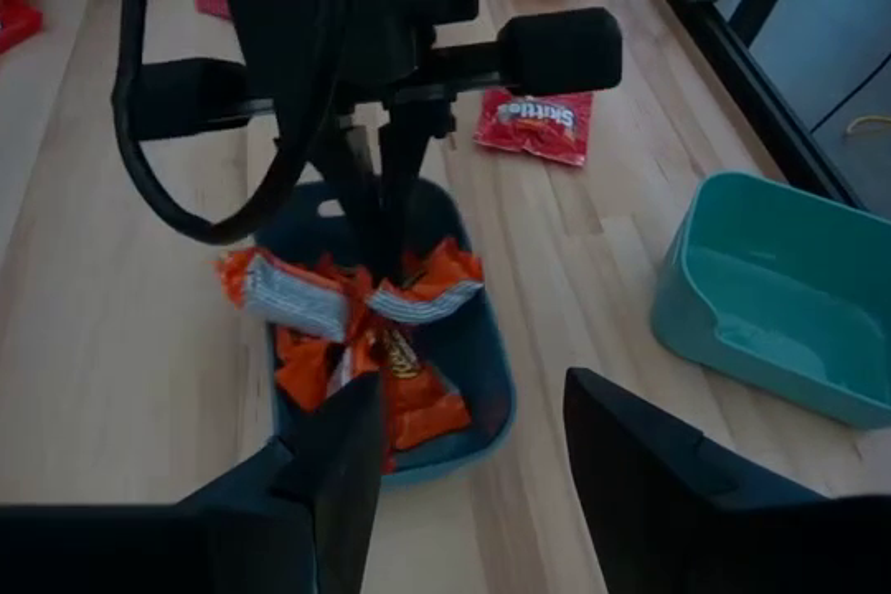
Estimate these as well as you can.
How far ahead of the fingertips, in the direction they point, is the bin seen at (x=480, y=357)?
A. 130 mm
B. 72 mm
A. 130 mm
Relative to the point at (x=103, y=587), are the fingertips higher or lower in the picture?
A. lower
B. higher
B. higher
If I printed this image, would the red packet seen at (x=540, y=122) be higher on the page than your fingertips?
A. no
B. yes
B. yes
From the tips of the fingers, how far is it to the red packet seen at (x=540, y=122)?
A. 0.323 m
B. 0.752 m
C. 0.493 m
A. 0.323 m
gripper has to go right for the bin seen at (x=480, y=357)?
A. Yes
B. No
A. Yes
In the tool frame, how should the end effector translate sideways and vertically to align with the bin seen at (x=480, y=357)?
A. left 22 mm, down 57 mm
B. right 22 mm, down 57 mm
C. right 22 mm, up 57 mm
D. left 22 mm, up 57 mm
B. right 22 mm, down 57 mm
